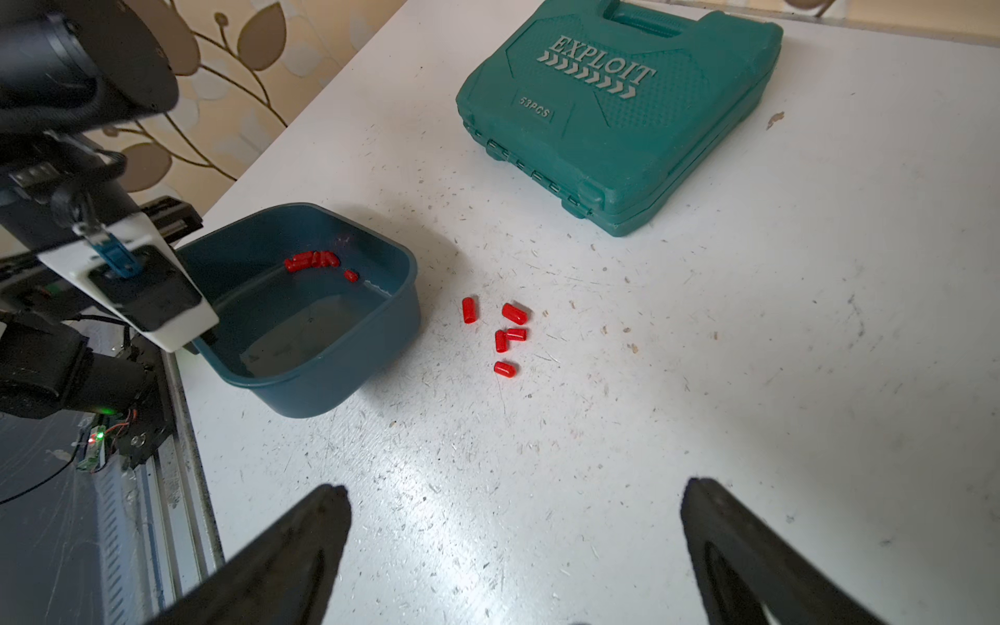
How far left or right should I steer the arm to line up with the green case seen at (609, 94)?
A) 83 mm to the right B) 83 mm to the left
A
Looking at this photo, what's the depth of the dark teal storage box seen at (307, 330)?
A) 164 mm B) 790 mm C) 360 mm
C
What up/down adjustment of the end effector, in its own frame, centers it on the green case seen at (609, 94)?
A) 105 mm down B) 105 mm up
B
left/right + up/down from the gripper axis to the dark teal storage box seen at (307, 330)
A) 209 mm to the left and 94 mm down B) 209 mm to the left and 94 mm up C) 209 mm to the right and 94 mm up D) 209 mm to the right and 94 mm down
A
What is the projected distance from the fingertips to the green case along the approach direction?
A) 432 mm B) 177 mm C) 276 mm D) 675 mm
C
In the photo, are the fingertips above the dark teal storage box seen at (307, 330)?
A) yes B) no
B
